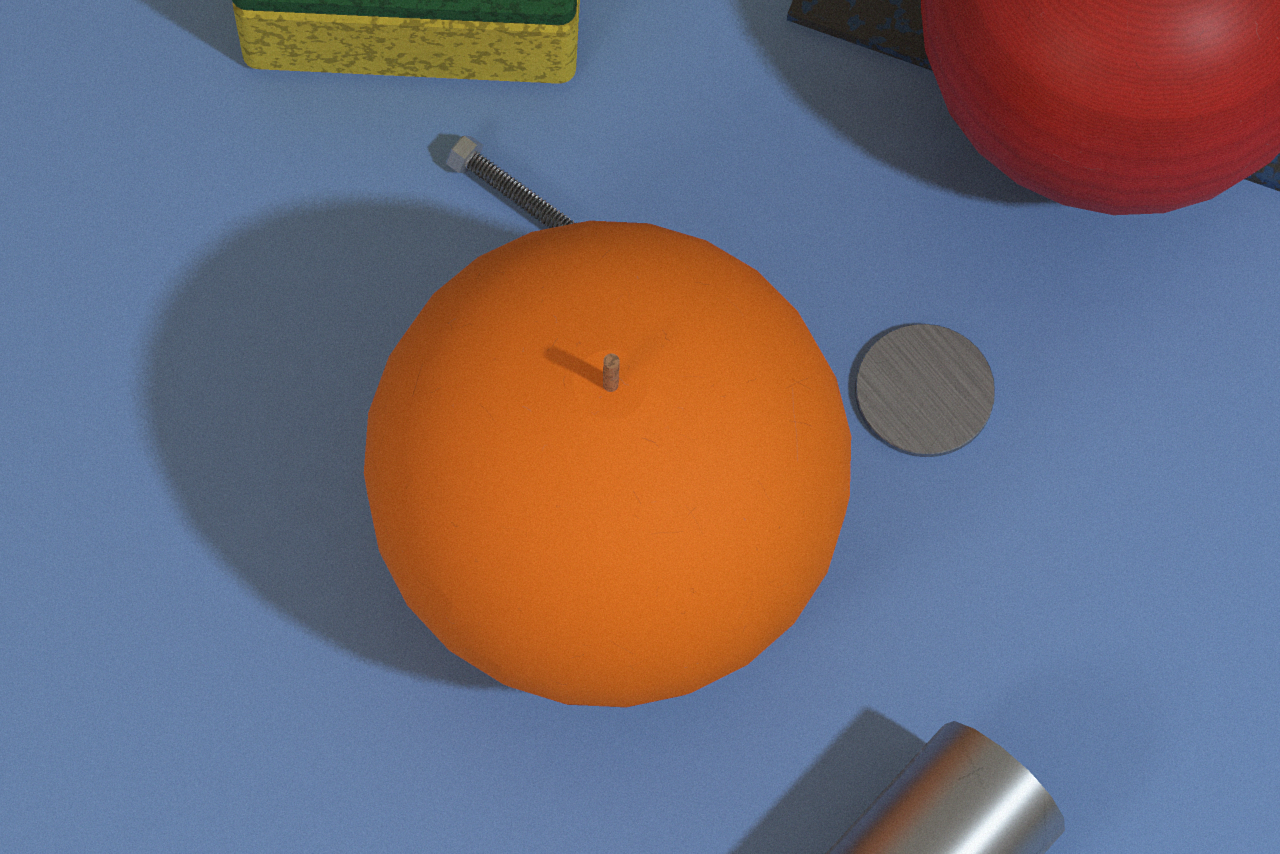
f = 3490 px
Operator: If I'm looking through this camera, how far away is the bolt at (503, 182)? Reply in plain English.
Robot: About 63.6 cm.
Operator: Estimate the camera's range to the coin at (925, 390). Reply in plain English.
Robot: I'd say 62.7 cm.
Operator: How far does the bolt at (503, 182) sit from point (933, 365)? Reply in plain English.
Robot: Approximately 8.5 cm.
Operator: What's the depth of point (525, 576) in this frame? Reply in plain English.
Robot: I'd say 54.9 cm.
